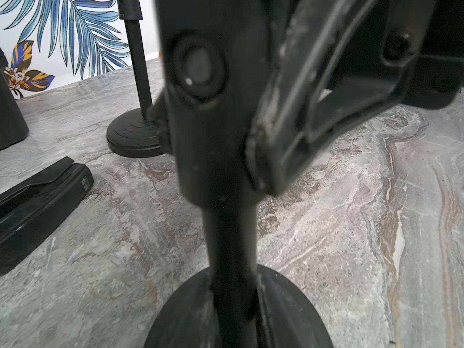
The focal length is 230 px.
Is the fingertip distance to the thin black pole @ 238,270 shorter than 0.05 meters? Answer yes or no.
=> Yes
